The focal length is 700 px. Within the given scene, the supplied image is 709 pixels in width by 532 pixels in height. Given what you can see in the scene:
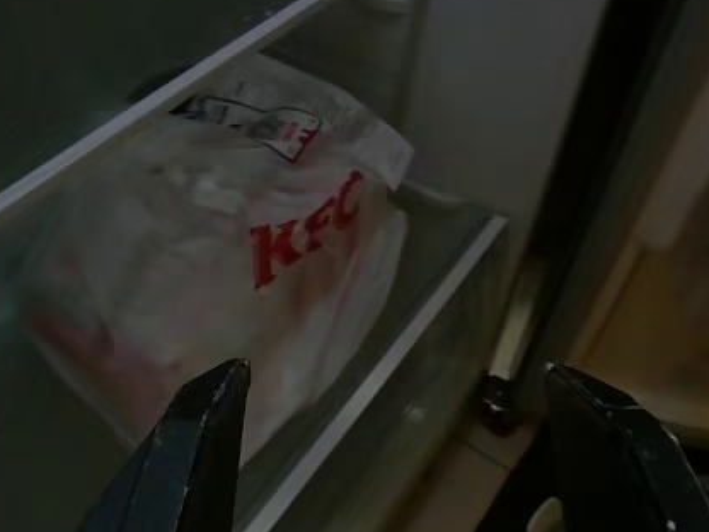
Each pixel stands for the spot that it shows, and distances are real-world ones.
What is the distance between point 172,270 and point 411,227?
24.2 centimetres

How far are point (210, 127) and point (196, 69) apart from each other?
2.44 inches

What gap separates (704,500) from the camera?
0.248 feet

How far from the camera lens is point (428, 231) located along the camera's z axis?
0.548m

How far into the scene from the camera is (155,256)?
35.0cm

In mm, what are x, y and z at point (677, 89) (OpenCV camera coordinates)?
(177, -97, 390)

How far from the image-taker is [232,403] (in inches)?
3.76

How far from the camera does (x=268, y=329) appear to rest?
39.8 centimetres

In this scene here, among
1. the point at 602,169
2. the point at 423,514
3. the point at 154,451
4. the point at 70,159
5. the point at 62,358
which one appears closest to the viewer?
the point at 154,451

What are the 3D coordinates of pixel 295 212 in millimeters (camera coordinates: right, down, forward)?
(-34, -30, 402)

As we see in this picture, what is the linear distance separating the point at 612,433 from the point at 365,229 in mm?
374

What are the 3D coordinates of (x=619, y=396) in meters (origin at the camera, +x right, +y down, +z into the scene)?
(0.036, 0.018, 0.095)

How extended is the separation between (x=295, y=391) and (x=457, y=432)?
375mm

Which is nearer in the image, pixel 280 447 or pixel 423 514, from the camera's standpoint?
pixel 280 447

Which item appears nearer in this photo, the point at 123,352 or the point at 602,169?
the point at 123,352

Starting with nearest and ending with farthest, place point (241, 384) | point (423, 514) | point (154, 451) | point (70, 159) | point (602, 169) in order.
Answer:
point (154, 451) < point (241, 384) < point (70, 159) < point (602, 169) < point (423, 514)

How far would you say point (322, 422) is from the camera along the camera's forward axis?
1.432 feet

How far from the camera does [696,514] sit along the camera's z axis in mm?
74

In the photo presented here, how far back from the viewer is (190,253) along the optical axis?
35.8 cm

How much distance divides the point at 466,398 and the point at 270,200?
0.410 meters

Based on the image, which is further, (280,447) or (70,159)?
(280,447)

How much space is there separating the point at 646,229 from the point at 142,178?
0.315 metres

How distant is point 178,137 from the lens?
404mm
